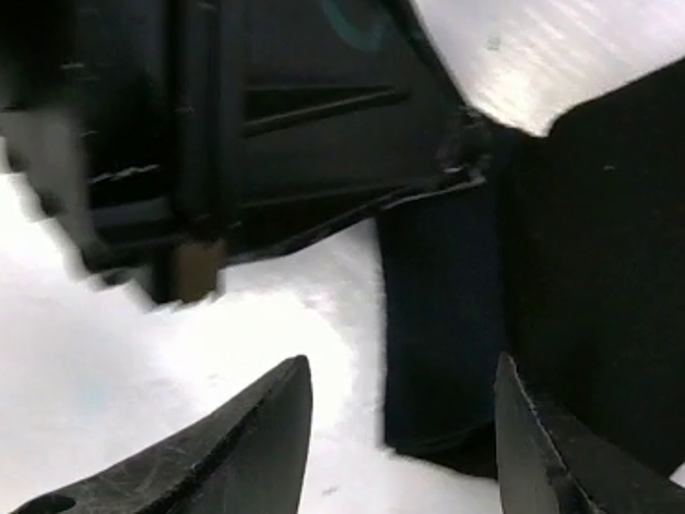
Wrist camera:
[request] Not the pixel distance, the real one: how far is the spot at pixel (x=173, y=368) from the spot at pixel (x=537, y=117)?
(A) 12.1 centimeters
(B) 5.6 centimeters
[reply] A
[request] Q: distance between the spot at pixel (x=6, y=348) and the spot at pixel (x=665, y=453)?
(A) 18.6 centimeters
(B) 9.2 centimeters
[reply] A
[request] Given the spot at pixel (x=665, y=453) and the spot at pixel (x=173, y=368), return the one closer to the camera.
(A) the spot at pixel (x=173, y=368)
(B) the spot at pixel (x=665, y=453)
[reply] B
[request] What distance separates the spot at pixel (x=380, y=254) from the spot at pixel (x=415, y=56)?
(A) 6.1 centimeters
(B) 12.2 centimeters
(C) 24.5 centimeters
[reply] A
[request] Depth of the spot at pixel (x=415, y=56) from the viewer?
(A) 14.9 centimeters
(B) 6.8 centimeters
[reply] A
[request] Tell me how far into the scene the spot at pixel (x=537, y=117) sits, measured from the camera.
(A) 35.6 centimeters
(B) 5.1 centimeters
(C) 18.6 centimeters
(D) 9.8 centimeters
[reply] C
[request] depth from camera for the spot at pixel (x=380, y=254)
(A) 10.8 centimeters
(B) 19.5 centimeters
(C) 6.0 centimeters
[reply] B
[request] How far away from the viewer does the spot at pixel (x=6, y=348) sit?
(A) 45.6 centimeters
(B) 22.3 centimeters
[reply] B
